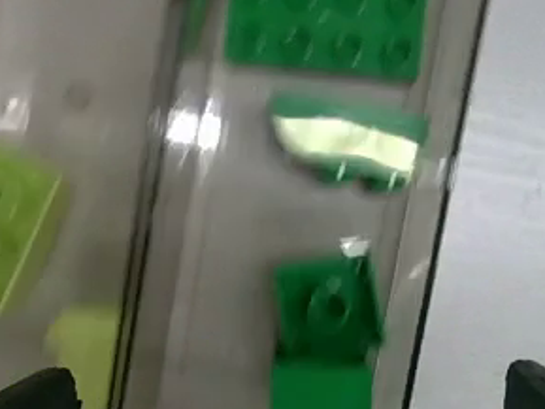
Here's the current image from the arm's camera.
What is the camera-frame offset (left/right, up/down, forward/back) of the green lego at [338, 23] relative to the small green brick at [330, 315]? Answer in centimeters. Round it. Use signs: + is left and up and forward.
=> [+0, +9, +0]
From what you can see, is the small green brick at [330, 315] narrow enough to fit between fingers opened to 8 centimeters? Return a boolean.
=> True
